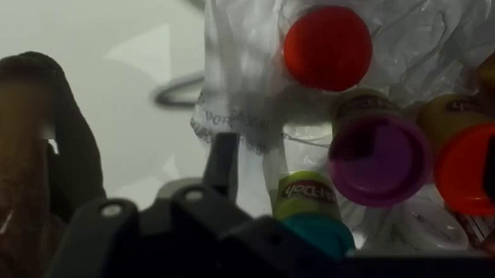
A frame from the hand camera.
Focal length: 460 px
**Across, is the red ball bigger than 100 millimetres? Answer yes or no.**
no

